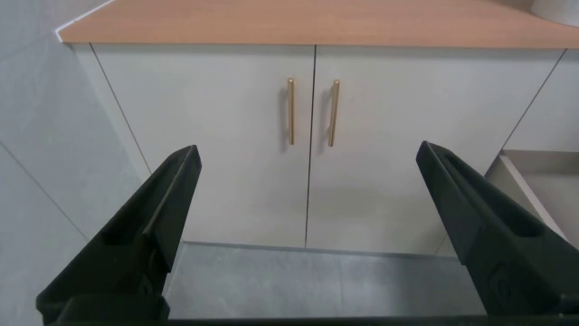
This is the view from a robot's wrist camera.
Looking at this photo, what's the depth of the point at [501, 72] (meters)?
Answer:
The depth is 0.495 meters.
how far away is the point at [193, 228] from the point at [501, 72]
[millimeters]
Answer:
Somewhere around 830 millimeters.
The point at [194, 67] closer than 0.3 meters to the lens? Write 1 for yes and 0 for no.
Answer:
0
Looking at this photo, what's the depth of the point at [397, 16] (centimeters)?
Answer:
It's 52.5 centimeters away.
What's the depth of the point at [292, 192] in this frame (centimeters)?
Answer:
74.4 centimeters, roughly.
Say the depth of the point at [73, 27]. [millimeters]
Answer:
I'd say 489 millimeters.
